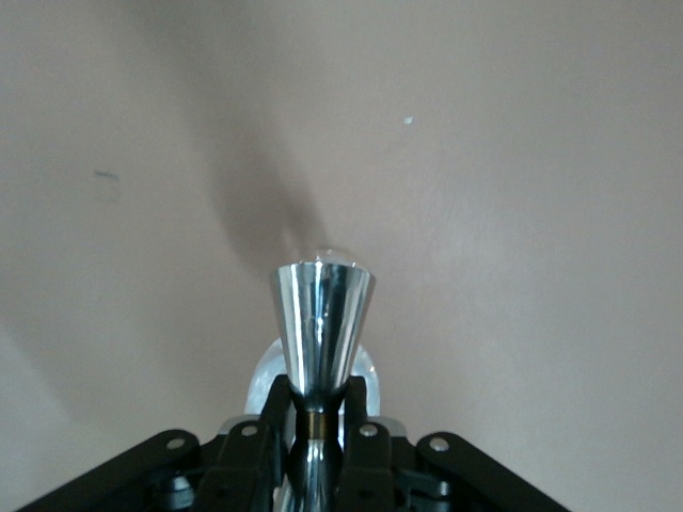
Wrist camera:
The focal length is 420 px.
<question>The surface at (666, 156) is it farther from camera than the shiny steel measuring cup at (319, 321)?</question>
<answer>yep</answer>
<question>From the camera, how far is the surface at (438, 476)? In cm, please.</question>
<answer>about 10.3 cm</answer>
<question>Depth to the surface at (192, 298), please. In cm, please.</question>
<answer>about 38.3 cm</answer>
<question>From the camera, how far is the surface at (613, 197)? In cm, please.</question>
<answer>about 33.6 cm</answer>
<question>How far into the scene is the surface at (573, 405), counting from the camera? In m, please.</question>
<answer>about 0.428 m</answer>
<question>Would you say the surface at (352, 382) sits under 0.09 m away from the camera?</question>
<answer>nope</answer>
